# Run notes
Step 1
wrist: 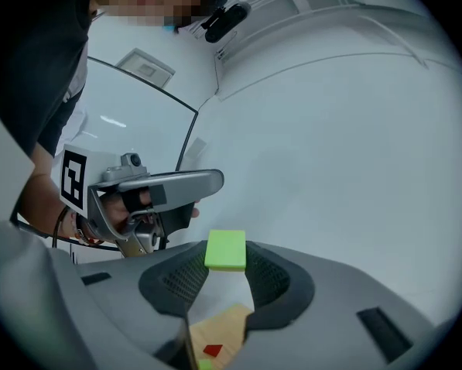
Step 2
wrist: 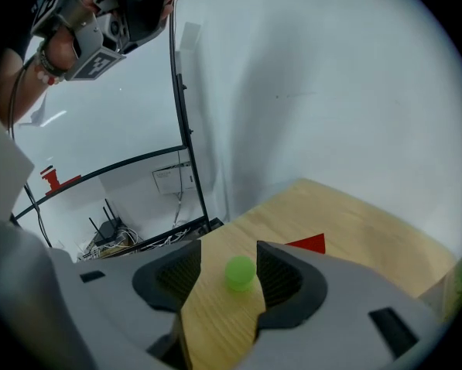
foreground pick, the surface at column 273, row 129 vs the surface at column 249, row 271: the surface at column 249, row 271
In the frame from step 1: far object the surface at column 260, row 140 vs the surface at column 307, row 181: the surface at column 260, row 140
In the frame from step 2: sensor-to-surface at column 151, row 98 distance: 33 centimeters
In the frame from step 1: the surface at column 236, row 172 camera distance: 61 centimeters
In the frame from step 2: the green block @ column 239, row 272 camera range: 9 centimeters
